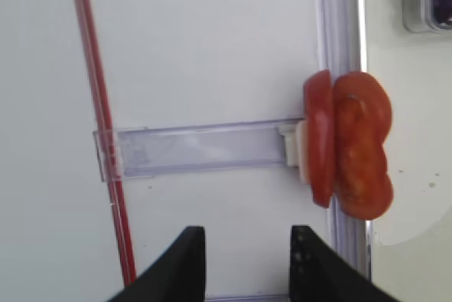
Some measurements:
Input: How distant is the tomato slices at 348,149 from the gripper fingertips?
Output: Roughly 5.2 inches.
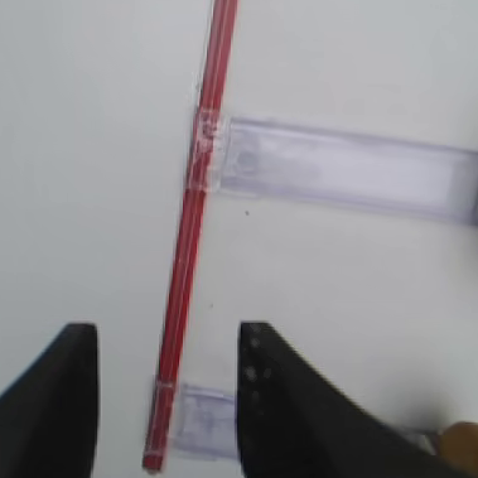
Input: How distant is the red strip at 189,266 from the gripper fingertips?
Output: Roughly 7.3 inches.
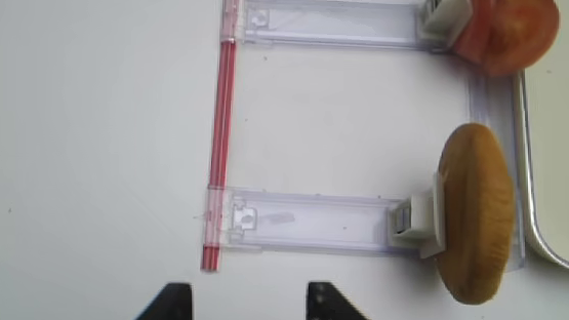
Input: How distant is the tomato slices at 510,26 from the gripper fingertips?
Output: Roughly 10.6 inches.
